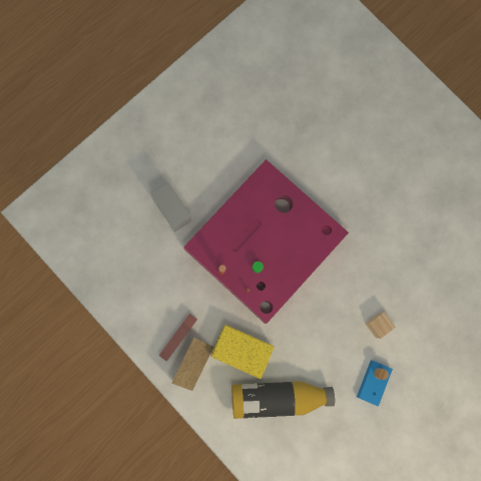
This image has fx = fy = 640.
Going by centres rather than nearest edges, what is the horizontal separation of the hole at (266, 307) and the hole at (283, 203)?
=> 17.3 cm
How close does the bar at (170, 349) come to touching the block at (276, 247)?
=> 7.1 cm
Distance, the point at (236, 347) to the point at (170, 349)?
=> 10.8 cm
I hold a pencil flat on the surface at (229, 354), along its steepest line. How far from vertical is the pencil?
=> 90°
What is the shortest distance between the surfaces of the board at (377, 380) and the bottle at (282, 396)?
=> 4.3 cm
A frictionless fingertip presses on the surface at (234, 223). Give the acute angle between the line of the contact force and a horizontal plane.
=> 90°
